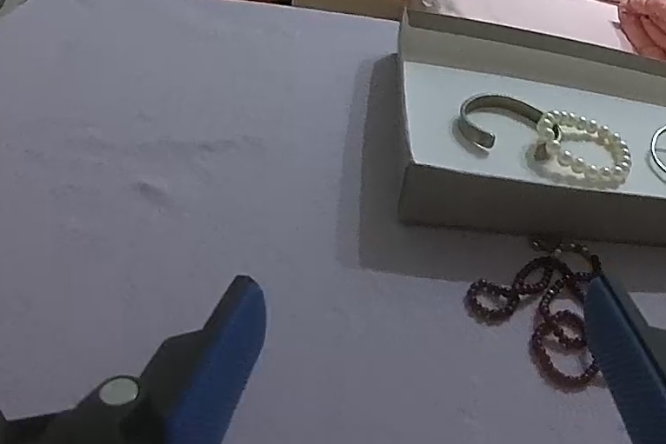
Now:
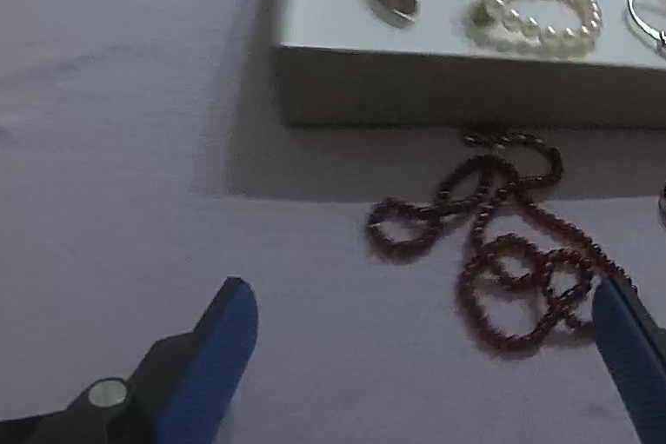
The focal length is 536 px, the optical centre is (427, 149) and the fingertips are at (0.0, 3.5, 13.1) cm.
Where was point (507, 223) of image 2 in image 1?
[563, 303]
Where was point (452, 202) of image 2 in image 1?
[525, 286]
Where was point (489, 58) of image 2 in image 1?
[547, 186]
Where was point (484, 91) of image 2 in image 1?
[544, 210]
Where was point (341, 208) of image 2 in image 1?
[445, 284]
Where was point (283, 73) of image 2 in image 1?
[406, 183]
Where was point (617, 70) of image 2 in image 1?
[641, 200]
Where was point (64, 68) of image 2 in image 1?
[201, 147]
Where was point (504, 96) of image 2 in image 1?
[558, 214]
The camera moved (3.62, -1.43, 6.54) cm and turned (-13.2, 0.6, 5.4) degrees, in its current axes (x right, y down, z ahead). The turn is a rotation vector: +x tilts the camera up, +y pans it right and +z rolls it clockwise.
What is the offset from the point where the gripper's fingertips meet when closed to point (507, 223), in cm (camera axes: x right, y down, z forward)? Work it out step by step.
Same point in image 1: (563, 303)
Lens distortion: too large to triangulate
Depth by eye ≈ 17.4 cm
Right of the camera = (x − centre x) × depth / focal length = (507 − 427) × 17.4 / 536 = 2.6 cm
Down from the camera = (y − centre y) × depth / focal length = (223 − 149) × 17.4 / 536 = 2.4 cm
Offset = (right, down, depth) − fingertips = (2.6, 2.4, 17.4) − (0.0, 3.5, 13.1) = (2.6, -1.1, 4.3) cm
Between the fingers? no
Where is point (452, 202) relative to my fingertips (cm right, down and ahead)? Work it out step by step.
Same point in image 1: (525, 286)
Lens distortion: small
With the camera's turn undone = (525, 286) rotated by (13.2, -0.6, -5.4) degrees = (523, 151)
Shift in x = 523 − 452 = 71 px
Pixels from centre = 523 − 427 = 96 px
Depth = (focal length × move right − pixels from centre × move ahead) / shift = (536 × 3.62 − 96 × 6.54) / 71 = (1940.32 − 627.84) / 71 = 1312.48 / 71 = 18.5 cm
Right of the camera = (x − centre x) × depth / focal length = (452 − 427) × 18.5 / 536 = 0.9 cm
Down from the camera = (y − centre y) × depth / focal length = (202 − 149) × 18.5 / 536 = 1.8 cm
Offset = (right, down, depth) − fingertips = (0.9, 1.8, 18.5) − (0.0, 3.5, 13.1) = (0.9, -1.7, 5.4) cm
Between the fingers? no
